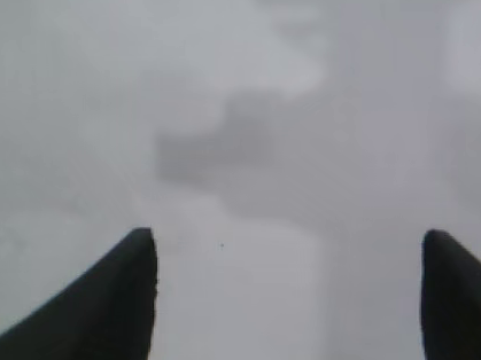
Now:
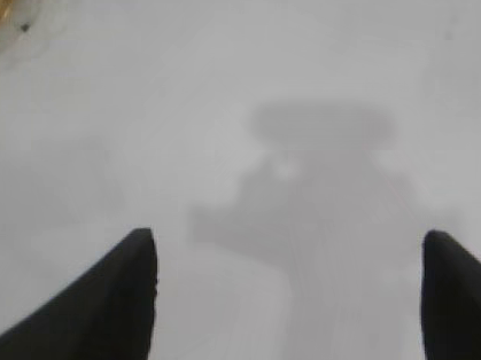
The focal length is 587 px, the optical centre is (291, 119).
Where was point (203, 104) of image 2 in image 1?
out of view
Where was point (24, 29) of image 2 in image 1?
out of view
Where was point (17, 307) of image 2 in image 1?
out of view
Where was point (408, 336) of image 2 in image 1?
out of view
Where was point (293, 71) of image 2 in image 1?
out of view
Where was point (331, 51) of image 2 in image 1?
out of view
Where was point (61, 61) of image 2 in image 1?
out of view
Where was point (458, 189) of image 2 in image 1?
out of view
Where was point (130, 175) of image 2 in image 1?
out of view
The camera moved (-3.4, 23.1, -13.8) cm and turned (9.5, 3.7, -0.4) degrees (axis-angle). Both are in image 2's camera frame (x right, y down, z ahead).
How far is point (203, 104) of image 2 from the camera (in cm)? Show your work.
Same point in image 1: out of view, so can't triangulate
Depth by eye: about 38.9 cm
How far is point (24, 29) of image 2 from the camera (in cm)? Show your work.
Same point in image 1: out of view, so can't triangulate
Depth by eye: about 39.6 cm
